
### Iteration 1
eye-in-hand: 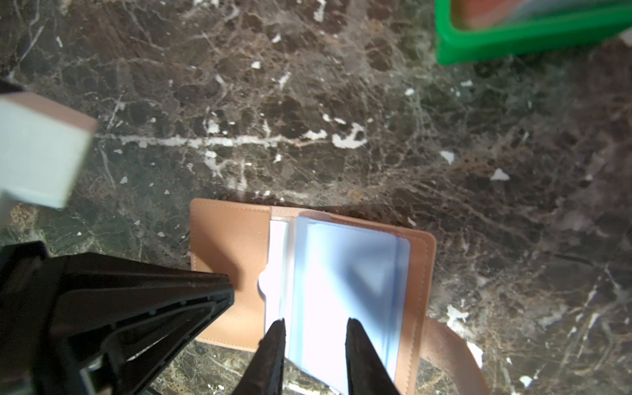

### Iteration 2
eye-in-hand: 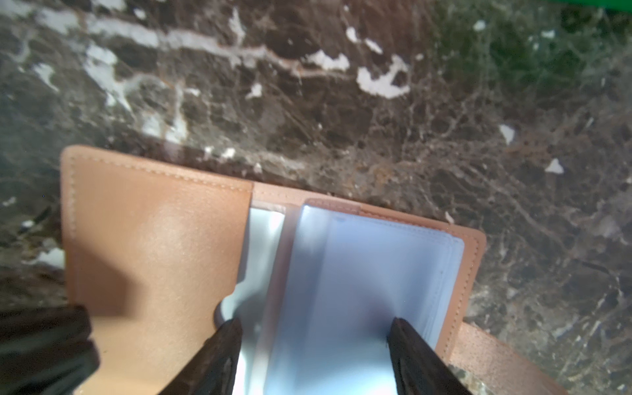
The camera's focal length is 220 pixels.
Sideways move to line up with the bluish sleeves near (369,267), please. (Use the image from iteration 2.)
Best guess: 24 mm right.

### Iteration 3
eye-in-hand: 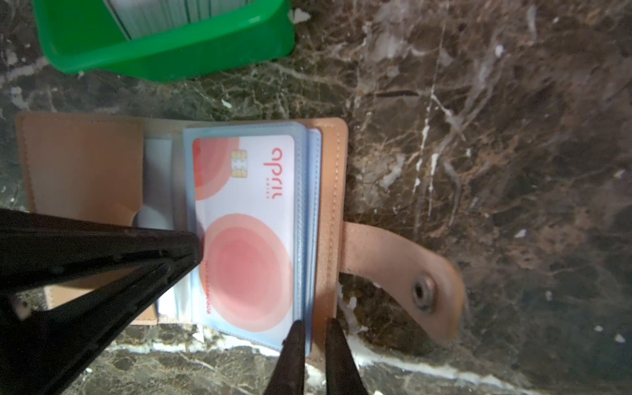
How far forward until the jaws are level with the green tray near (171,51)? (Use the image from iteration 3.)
Roughly 27 mm ahead of the tips.

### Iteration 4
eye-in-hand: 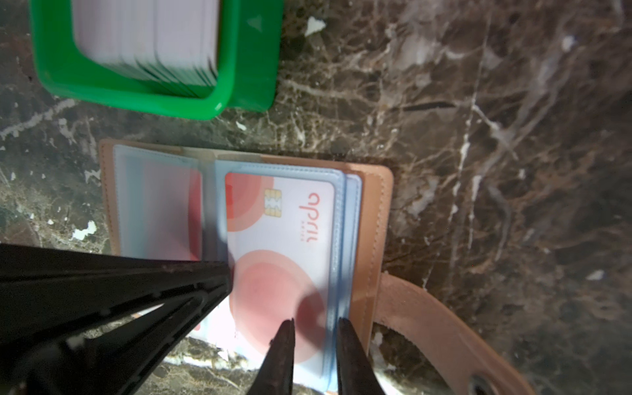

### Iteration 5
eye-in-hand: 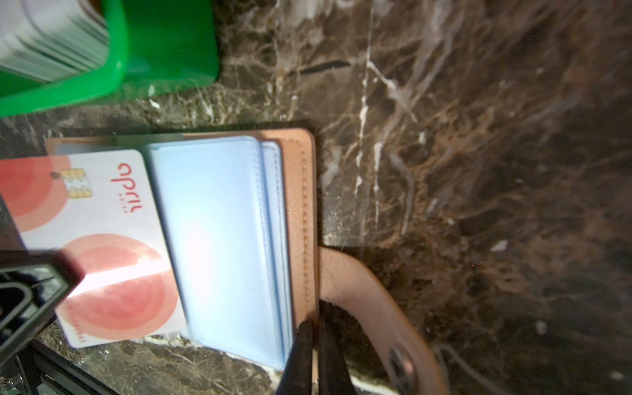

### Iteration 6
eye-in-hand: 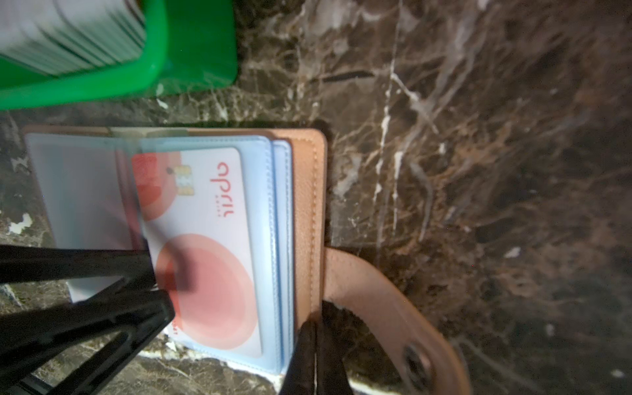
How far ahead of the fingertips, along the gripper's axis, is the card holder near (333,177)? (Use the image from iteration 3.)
Close to 24 mm.
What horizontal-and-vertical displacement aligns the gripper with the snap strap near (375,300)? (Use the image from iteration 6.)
Slide 22 mm right and 23 mm up.
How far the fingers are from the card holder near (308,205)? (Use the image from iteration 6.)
It's 52 mm.
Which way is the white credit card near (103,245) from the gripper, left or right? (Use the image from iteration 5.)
Going by the photo, left.
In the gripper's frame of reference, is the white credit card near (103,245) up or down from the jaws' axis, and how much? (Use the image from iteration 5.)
Should be 33 mm up.
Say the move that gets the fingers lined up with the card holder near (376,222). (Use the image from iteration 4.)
Just 25 mm right and 42 mm up.
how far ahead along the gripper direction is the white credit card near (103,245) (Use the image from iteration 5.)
That'd be 10 mm.
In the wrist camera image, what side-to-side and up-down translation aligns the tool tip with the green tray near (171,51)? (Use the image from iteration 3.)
Move 50 mm left and 97 mm up to align with the green tray near (171,51).
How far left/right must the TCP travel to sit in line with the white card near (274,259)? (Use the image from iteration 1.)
28 mm left, more or less.
